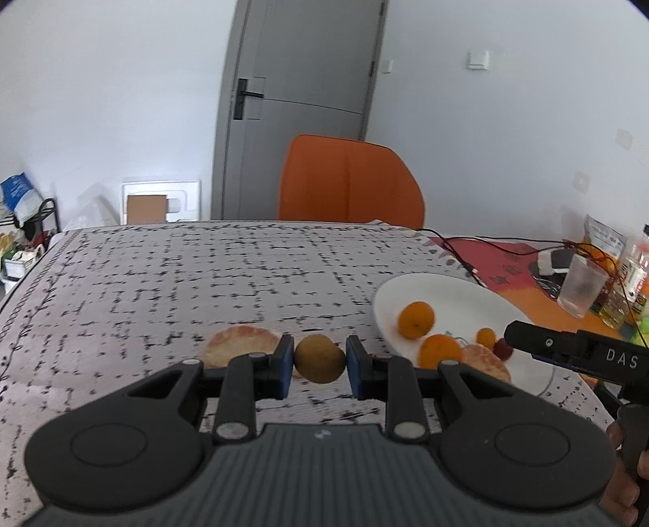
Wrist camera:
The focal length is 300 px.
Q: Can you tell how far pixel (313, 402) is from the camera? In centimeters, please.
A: 21.5
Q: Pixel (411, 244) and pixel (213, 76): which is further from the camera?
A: pixel (213, 76)
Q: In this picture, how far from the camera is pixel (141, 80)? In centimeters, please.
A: 113.4
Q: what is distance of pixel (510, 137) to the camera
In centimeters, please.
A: 80.9
